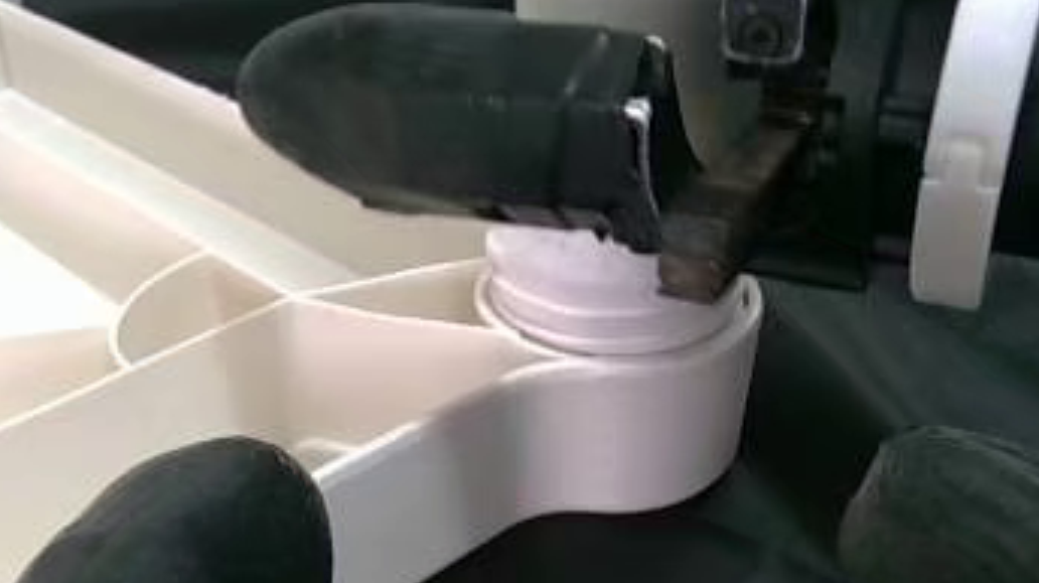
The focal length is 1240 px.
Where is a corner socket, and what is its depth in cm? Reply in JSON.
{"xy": [620, 321], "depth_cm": 20.0}
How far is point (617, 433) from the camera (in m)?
0.211
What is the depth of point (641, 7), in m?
0.180
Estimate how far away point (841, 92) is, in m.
0.163
